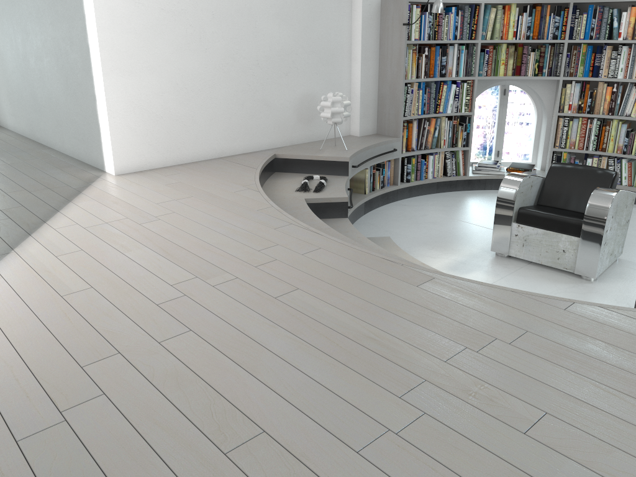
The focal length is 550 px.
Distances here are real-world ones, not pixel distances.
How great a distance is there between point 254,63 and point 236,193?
1646 mm

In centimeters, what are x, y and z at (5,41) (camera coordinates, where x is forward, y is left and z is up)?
(568, 323, 187)

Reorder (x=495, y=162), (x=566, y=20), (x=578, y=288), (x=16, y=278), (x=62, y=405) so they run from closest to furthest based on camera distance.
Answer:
(x=62, y=405)
(x=16, y=278)
(x=578, y=288)
(x=566, y=20)
(x=495, y=162)

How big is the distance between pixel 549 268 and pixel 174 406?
11.4 ft

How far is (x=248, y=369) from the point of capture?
1.81 m

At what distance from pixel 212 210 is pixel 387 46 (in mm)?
3132

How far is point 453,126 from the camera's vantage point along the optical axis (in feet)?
20.1

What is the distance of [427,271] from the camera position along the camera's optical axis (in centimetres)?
256

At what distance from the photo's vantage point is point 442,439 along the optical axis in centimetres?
150

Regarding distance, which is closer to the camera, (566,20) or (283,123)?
(283,123)

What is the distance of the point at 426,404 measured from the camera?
164 cm

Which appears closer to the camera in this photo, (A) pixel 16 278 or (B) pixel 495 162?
(A) pixel 16 278

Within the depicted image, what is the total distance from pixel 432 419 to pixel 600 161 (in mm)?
5378

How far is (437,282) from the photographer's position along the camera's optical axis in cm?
244

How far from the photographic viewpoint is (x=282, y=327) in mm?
2075

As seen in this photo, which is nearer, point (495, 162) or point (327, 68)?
point (327, 68)

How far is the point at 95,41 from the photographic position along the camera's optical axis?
3.99m

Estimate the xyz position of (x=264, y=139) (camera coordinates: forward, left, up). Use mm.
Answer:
(5180, 505, 777)

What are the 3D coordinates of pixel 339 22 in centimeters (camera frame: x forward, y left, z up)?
(546, -21, 198)

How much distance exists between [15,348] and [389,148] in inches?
171

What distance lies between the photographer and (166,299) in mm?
2291

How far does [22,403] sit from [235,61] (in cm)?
367

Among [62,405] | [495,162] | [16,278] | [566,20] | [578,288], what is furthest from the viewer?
[495,162]
